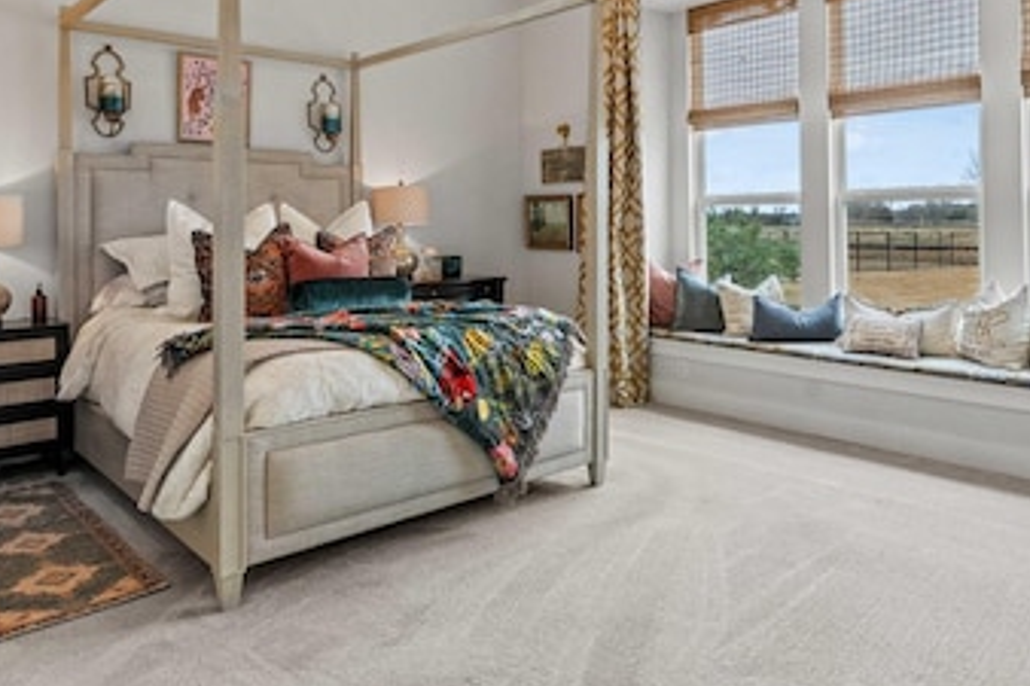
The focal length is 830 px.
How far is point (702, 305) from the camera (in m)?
5.10
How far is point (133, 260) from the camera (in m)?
4.05
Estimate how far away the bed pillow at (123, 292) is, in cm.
397.3
